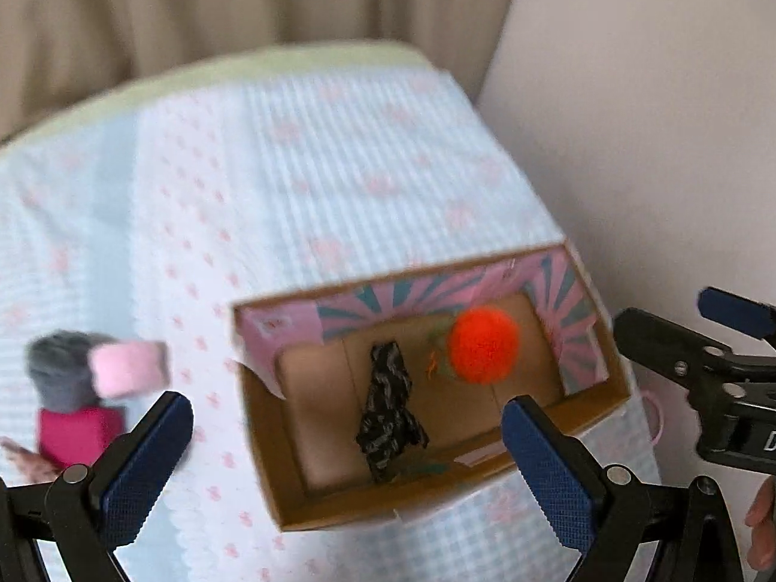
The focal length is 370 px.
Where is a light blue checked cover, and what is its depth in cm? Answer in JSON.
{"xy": [114, 226], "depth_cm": 41.1}
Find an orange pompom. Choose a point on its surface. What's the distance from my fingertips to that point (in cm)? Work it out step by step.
Where the fingertips would meet: pixel (348, 395), depth ~ 13.1 cm
Orange pompom: pixel (483, 339), depth ~ 29.3 cm
Ahead = object depth - fingertip depth = 29.3 - 13.1 = 16.2 cm
Right of the fingertips ~ 11.2 cm
Down from the fingertips ~ -0.1 cm
Distance = sqrt(ahead**2 + right**2 + down**2) = sqrt(16.2**2 + 11.2**2 + (-0.1)**2) = 19.7 cm
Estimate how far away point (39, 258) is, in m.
0.39
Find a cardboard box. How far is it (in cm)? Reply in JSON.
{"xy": [310, 461], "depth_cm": 29.0}
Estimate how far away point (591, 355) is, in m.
0.27
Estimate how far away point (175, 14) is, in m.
0.44
